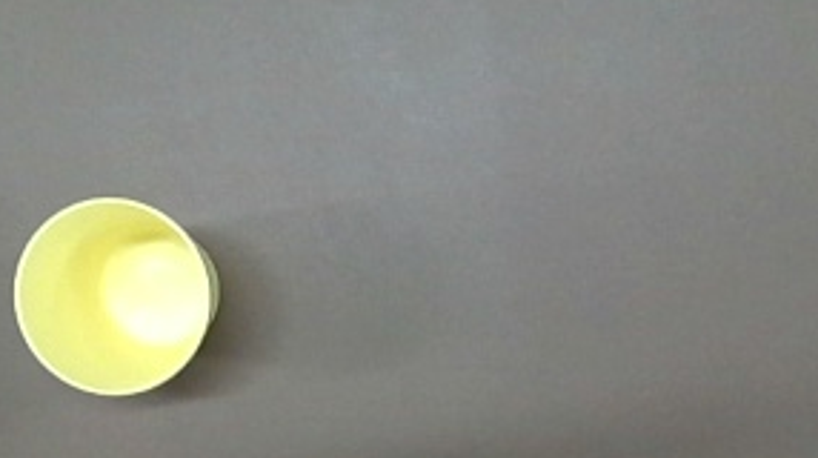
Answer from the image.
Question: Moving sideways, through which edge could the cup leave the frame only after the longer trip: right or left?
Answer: Right.

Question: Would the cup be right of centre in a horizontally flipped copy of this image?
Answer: Yes.

